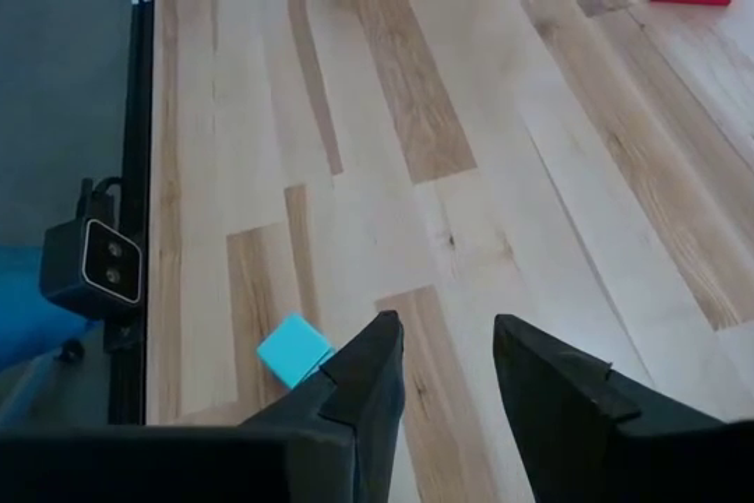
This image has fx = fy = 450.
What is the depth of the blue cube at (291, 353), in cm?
22.1
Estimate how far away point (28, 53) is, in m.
1.916
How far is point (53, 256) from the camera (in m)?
0.248
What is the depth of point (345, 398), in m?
0.065
